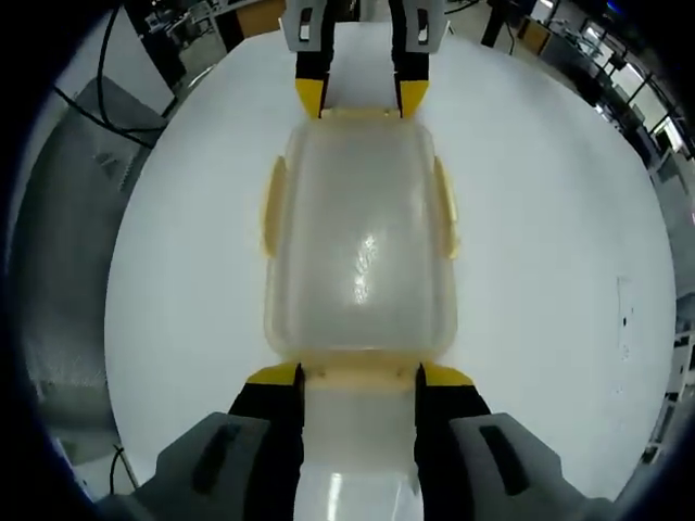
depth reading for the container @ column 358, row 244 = 13.8 centimetres.
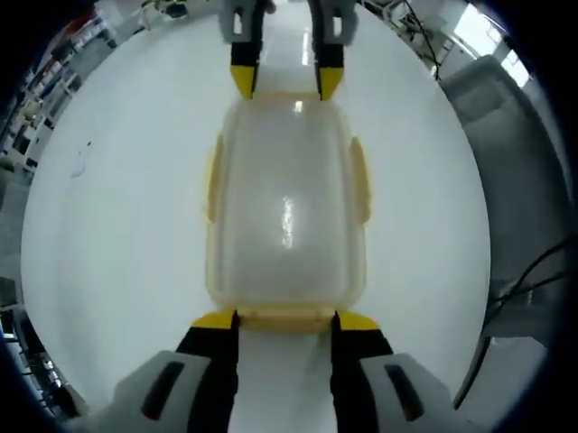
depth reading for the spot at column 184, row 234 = 13.4 centimetres.
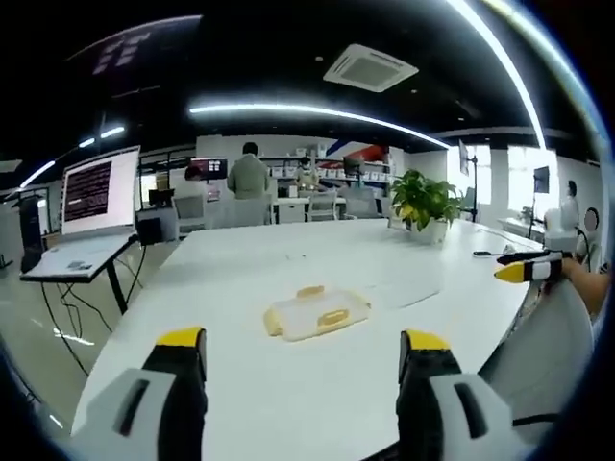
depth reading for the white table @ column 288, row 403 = 18.0 centimetres.
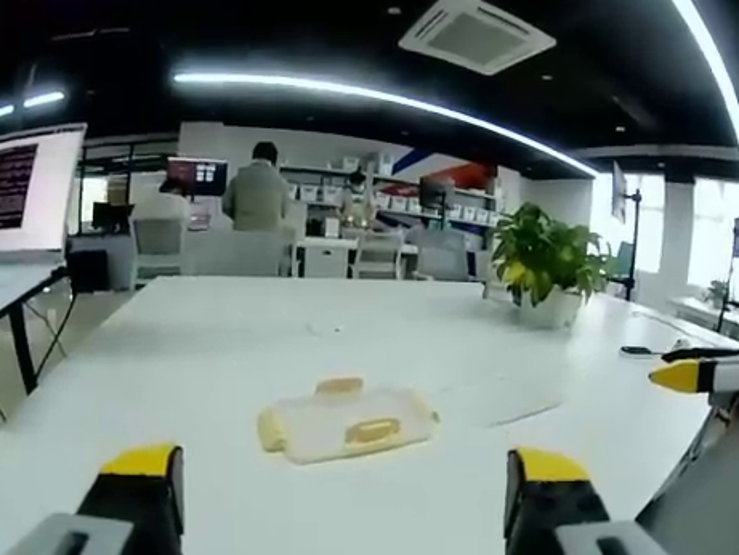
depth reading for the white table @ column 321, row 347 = 58.3 centimetres.
